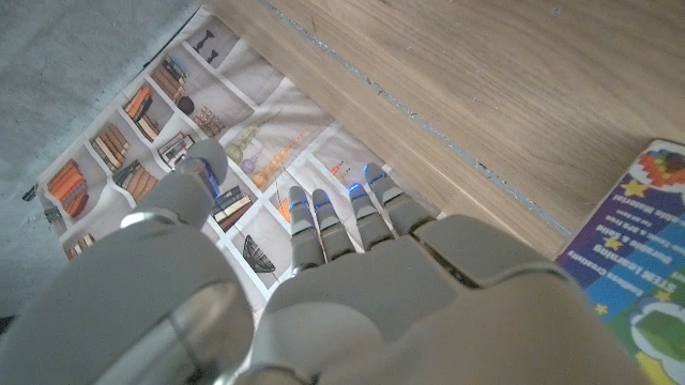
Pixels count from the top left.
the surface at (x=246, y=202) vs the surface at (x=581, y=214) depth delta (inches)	14.9
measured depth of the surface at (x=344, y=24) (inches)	13.7
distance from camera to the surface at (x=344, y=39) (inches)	15.0
